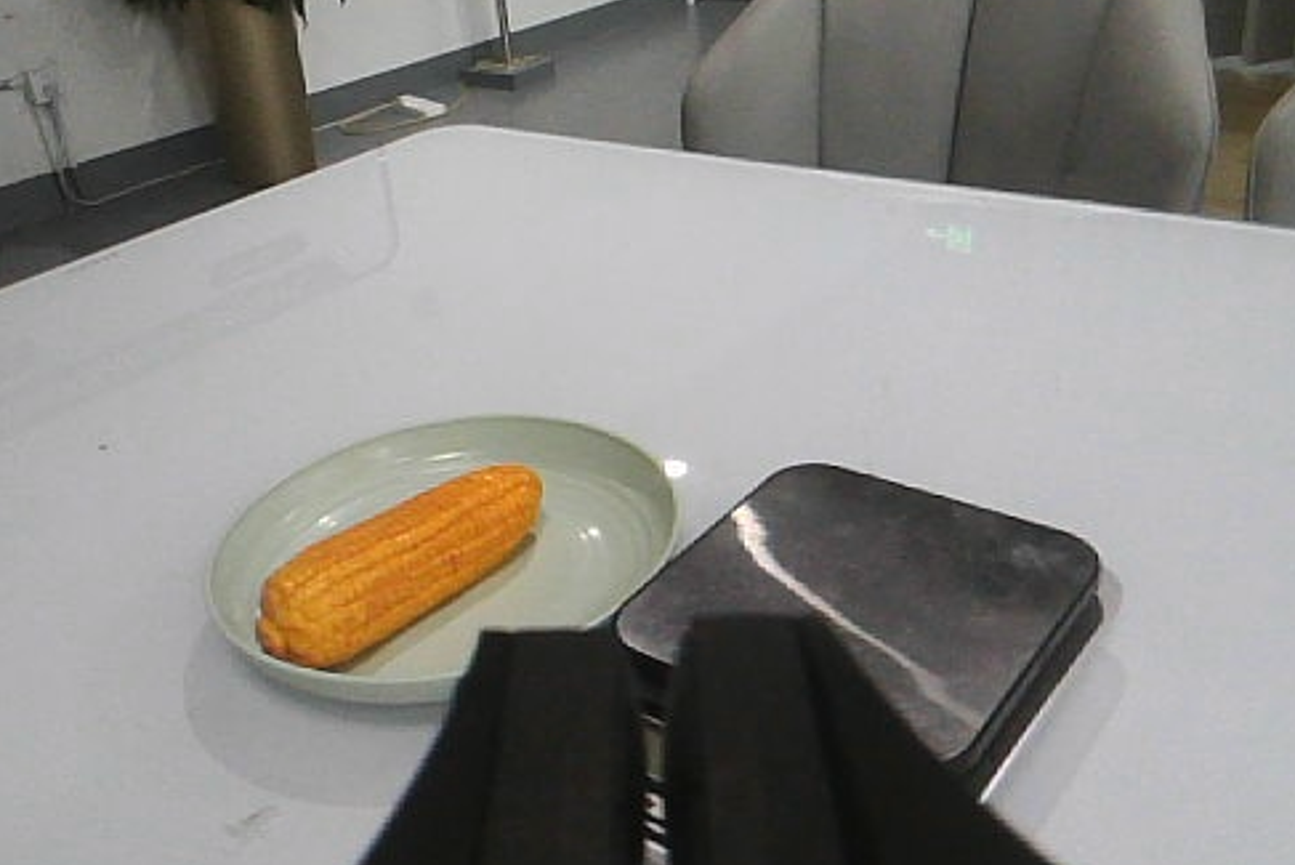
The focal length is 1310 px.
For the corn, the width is 0.043 m.
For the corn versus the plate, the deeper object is the plate.
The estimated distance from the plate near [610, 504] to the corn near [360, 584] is 0.132 m.
